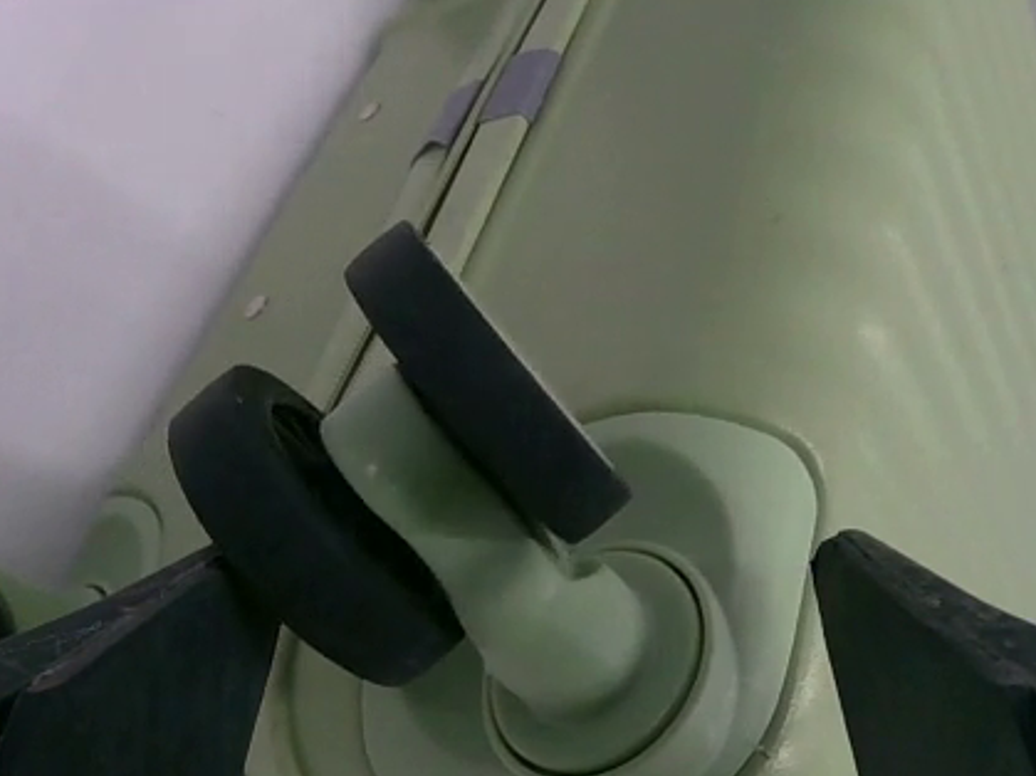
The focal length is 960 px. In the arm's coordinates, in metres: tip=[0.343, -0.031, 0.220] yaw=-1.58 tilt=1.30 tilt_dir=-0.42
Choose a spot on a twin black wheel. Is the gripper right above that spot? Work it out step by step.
Twin black wheel: at (396, 483)
Spot straight below the gripper: (553, 546)
Error right in the picture ≈ -0.031 m
Error up in the picture ≈ 0.006 m
Picture right, in the arm's axes = (cos(yaw), sin(yaw)) = (cos(-1.58), sin(-1.58)) = (-0.009, -1.000)
Picture up, in the arm's axes = (-sin(yaw), cos(yaw)) = (1.000, -0.009)
Move = error right * picture right + error up * picture up = -0.031 * (-0.009, -1.000) + 0.006 * (1.000, -0.009) = (0.006, 0.031) m
New position = tip + move = (0.343, -0.031) + (0.006, 0.031) = (0.349, 0.000) m
Distance to move = sqrt(0.006^2 + 0.031^2) = 0.032 m
Lined up (within 0.02 m)? 0.032 >= 0.02, so no
